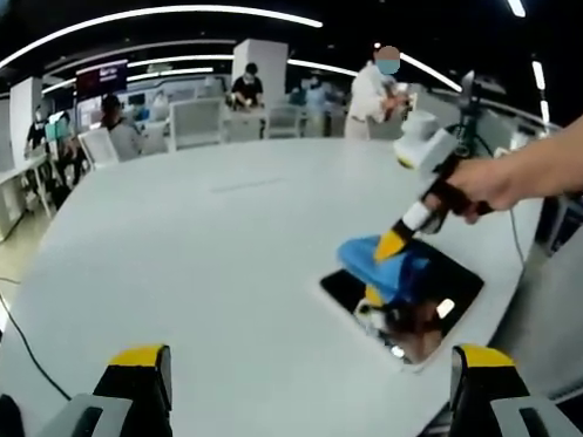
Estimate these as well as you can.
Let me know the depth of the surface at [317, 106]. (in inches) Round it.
About 147 in.
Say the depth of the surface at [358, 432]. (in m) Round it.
Somewhere near 0.14 m.
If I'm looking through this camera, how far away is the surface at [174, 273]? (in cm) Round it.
Estimated at 31 cm.
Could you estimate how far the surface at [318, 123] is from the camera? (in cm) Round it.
The depth is 365 cm.
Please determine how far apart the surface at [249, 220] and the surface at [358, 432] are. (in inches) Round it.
I'd say 15 in.
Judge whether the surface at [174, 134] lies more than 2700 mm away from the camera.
no
